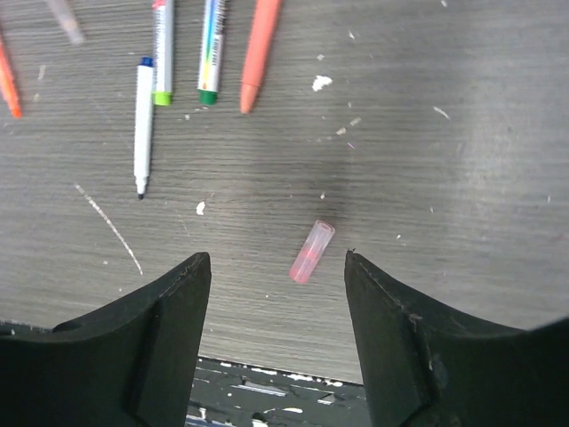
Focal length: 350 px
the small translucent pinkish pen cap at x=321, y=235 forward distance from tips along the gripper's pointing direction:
4.4cm
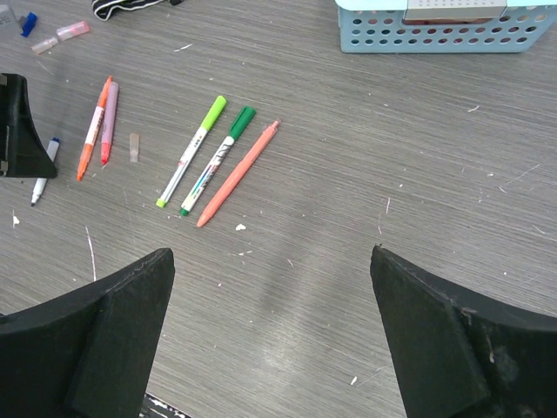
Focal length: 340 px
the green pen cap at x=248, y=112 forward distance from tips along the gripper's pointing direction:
24.6cm
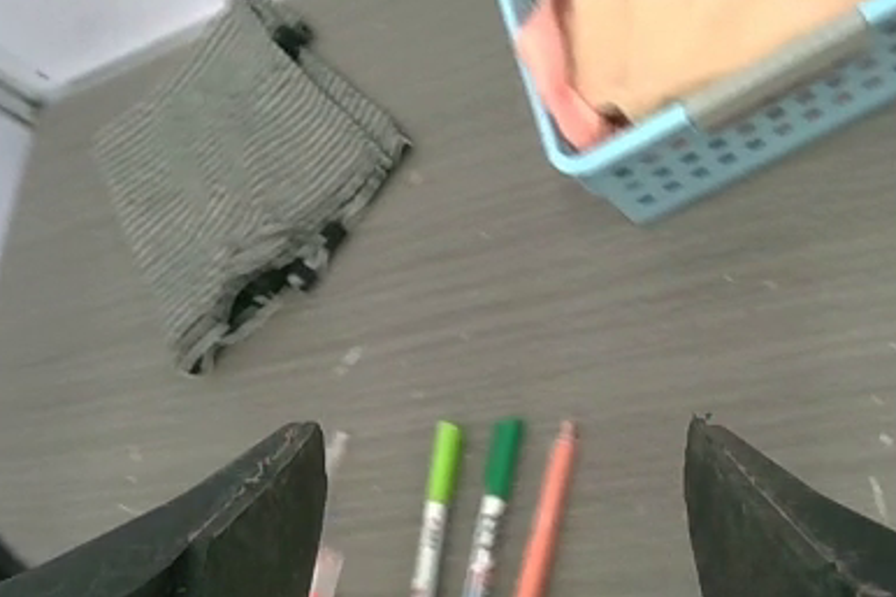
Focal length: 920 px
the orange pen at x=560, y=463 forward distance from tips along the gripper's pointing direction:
15.5cm
